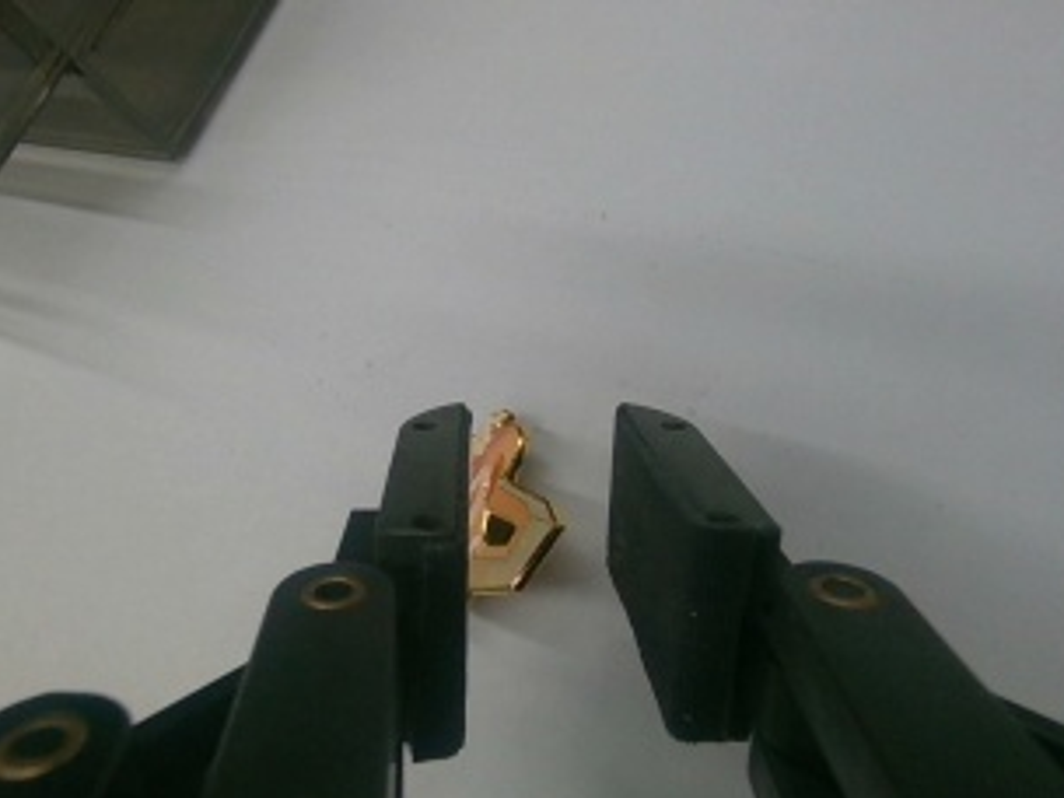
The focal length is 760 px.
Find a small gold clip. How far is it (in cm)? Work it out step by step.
Position in the image: (516, 526)
Opposite edges: (516, 418), (516, 589)
Size in pixels = 589 - 418 = 171 px
Physical size: about 3.0 cm
Distance from the camera = focal length * physical size / size in pixels = 760 * 3.0 / 171 = 13.3 cm
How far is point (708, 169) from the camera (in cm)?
15.4
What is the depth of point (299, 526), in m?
0.154
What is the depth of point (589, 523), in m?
0.133
